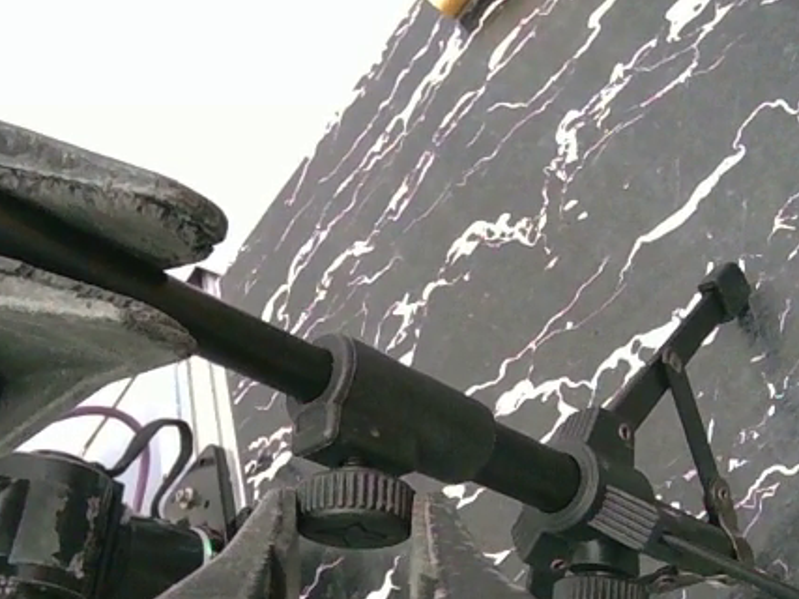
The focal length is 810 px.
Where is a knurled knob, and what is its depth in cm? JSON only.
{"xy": [354, 502], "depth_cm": 13.7}
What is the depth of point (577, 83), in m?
0.390
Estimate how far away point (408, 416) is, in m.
0.148
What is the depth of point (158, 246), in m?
0.117
